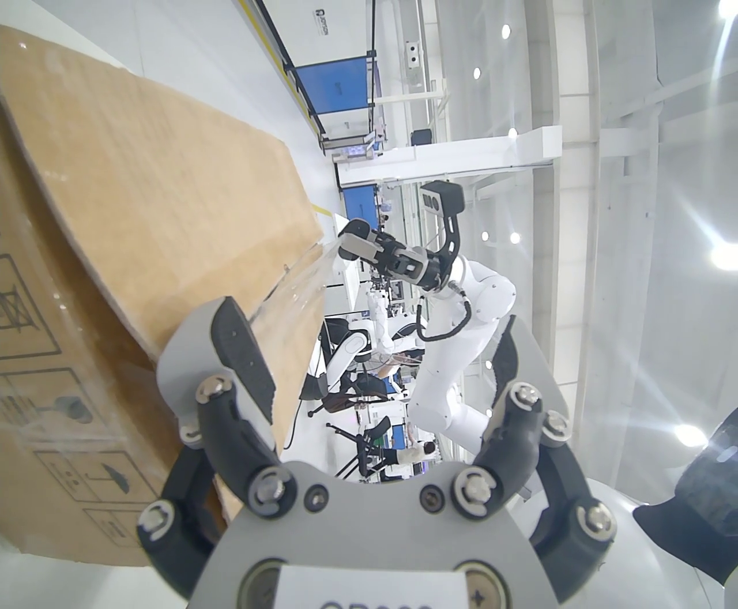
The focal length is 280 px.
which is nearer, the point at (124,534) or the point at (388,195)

the point at (124,534)

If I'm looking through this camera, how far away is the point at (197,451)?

7 cm

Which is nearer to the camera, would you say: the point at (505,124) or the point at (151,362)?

the point at (151,362)

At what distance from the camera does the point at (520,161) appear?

688 cm

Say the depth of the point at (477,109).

726 cm

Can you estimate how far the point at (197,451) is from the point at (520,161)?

860 cm

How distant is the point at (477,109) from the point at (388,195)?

327 cm

